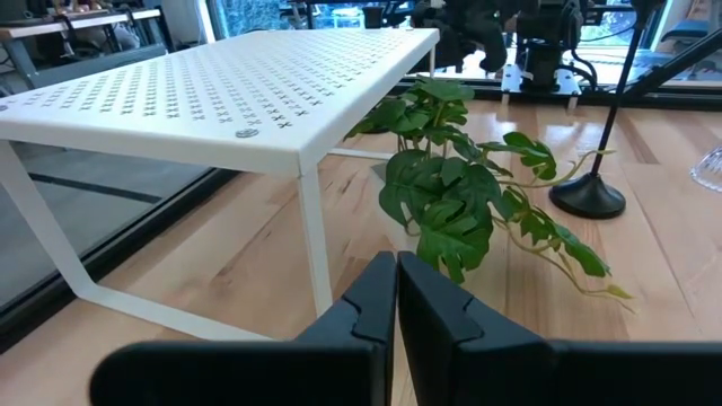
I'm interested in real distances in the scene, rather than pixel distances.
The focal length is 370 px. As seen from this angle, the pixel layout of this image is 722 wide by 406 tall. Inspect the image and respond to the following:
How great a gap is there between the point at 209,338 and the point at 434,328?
0.243 meters

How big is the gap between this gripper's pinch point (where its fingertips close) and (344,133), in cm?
9.2

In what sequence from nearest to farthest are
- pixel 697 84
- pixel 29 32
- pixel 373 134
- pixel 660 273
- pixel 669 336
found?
pixel 669 336, pixel 660 273, pixel 373 134, pixel 697 84, pixel 29 32

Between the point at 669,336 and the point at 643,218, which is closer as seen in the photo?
the point at 669,336

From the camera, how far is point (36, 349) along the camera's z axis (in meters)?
0.262

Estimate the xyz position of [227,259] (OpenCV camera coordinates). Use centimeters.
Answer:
(-12.7, 4.9, 33.8)

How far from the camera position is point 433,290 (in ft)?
0.255

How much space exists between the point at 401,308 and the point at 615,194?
1.261ft

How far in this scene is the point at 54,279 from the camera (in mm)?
300

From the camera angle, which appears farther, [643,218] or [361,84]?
[643,218]

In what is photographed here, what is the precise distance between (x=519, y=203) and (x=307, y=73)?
0.180m

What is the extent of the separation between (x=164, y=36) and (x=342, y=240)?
17.108ft

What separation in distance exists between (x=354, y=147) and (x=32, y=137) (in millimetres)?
391

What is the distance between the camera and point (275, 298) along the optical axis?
295 millimetres

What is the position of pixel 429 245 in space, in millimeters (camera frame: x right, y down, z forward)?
(39, 23, 217)

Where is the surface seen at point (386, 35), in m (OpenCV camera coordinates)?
(0.024, -0.179, 0.379)

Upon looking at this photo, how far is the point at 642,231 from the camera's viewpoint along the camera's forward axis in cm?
34.5

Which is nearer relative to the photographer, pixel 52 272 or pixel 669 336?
pixel 669 336

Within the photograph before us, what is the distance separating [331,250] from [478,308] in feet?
0.918

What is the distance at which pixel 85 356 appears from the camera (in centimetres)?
25.4

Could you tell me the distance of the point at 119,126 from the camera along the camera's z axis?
0.577 ft

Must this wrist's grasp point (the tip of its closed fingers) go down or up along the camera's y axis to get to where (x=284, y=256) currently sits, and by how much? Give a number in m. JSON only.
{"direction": "down", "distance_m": 0.027}

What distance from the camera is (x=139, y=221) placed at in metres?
0.366

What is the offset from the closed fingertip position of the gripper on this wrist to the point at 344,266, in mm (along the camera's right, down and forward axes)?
(-27, 33, 214)

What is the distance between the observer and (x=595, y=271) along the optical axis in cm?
24.5

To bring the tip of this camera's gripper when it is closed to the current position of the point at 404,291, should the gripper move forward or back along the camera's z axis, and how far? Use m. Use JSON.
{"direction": "back", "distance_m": 0.020}

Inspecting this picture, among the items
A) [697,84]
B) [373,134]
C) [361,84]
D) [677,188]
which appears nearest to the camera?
[361,84]
